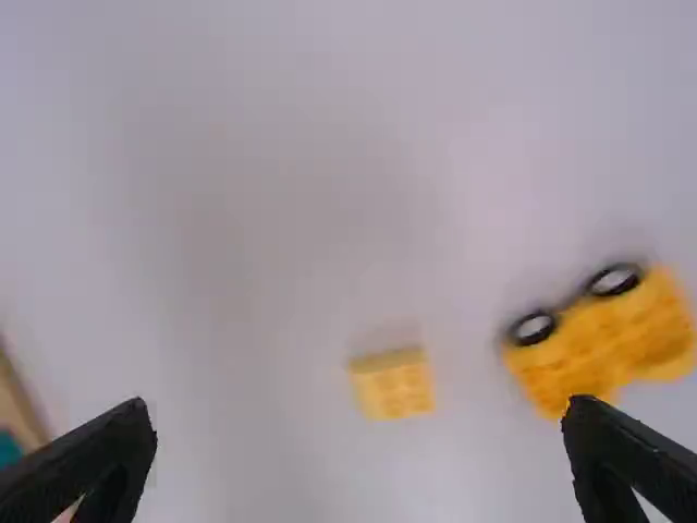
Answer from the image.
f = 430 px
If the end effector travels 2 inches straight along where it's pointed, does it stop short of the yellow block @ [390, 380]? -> yes
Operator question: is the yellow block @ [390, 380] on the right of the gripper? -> yes
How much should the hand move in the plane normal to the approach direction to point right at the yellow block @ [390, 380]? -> right 0.7 inches and down 3.7 inches
